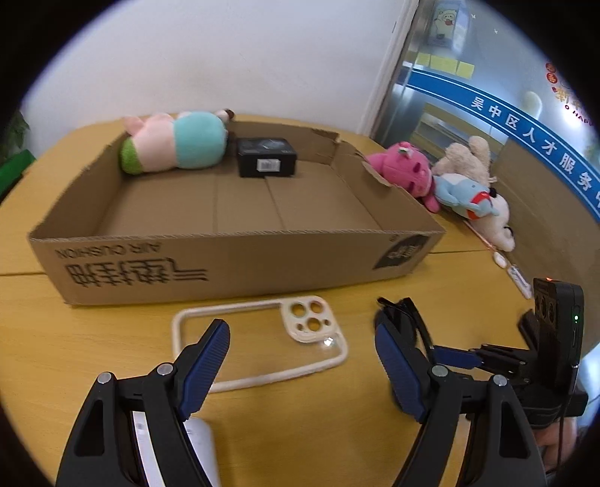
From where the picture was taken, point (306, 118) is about 34.4 inches away.
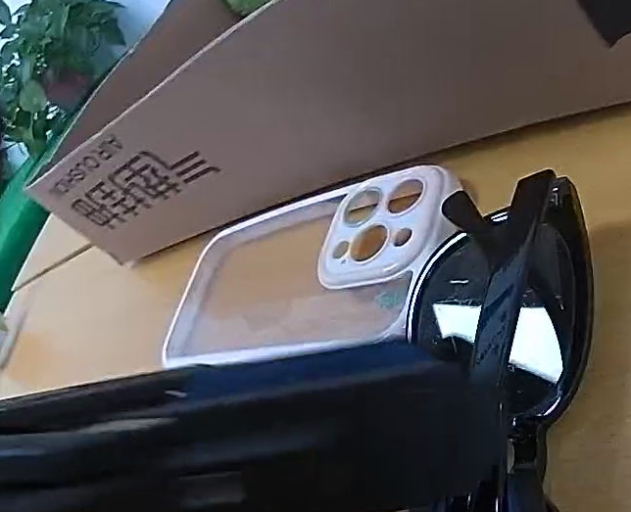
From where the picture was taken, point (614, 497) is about 4.3 inches away.
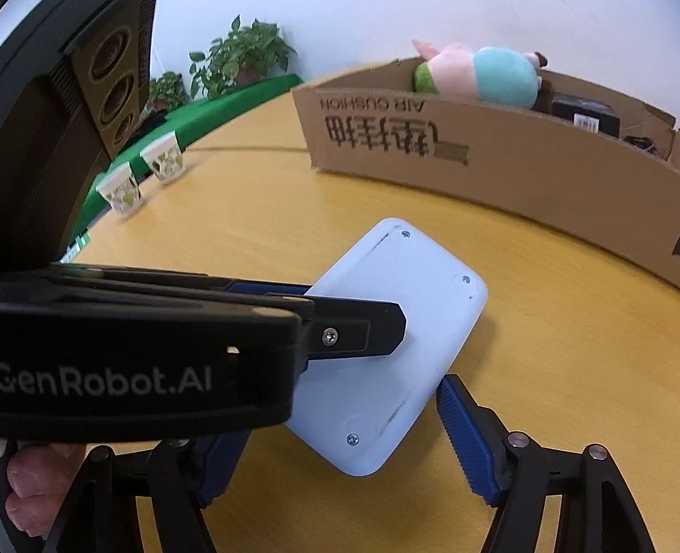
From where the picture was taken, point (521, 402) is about 4.6 inches away.
